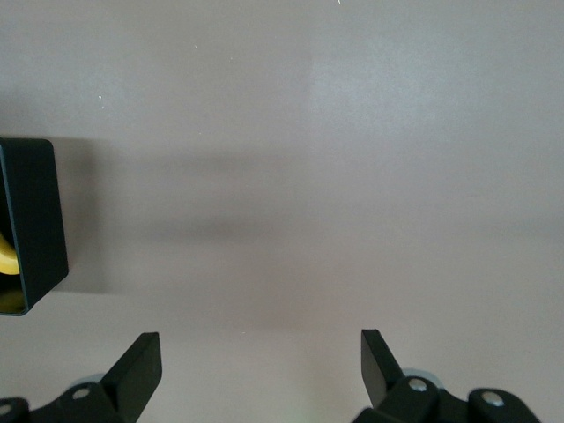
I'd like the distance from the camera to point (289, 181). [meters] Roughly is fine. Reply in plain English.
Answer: About 0.50 m.
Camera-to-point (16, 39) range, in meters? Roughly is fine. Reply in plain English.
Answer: That's 0.47 m.
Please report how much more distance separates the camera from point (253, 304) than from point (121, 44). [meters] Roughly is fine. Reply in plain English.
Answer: It's 0.10 m deeper.
